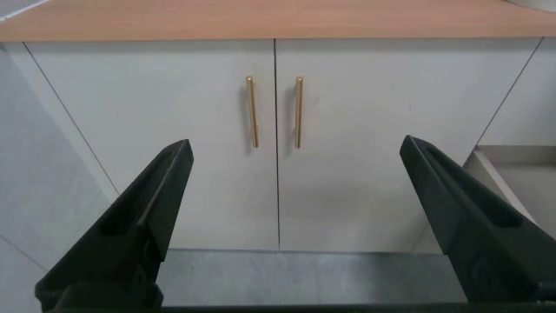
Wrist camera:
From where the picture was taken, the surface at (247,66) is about 439 mm away.
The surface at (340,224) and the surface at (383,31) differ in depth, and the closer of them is the surface at (383,31).
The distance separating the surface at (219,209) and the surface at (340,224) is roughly 327 mm.
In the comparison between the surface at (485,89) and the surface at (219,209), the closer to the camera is the surface at (485,89).
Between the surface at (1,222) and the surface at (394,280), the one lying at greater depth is the surface at (394,280).
